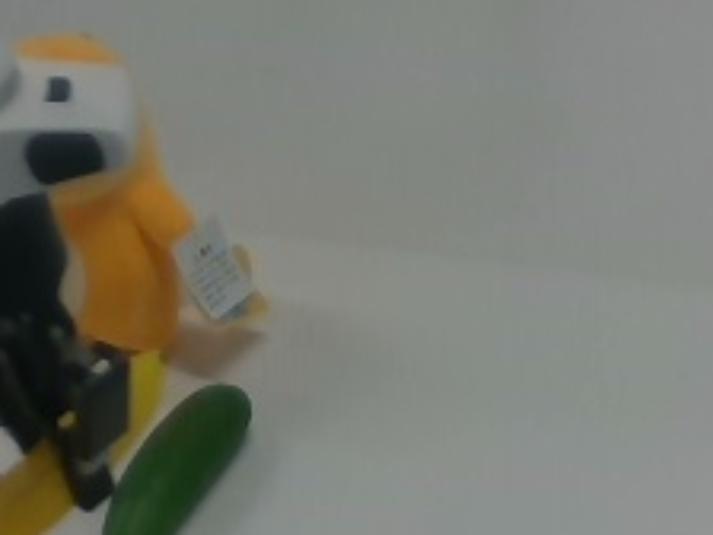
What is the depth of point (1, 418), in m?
0.936
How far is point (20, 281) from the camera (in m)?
0.849
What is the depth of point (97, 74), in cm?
83.8
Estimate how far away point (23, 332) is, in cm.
86.7
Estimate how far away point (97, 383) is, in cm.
85.7
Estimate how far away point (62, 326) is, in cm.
87.1
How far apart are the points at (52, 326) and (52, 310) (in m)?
0.009
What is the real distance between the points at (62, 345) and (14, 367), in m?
0.029
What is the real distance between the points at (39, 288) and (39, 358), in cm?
3.4
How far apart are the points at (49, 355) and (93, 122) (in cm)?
11.7
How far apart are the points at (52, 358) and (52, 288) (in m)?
0.032
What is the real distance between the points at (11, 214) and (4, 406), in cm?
12.6
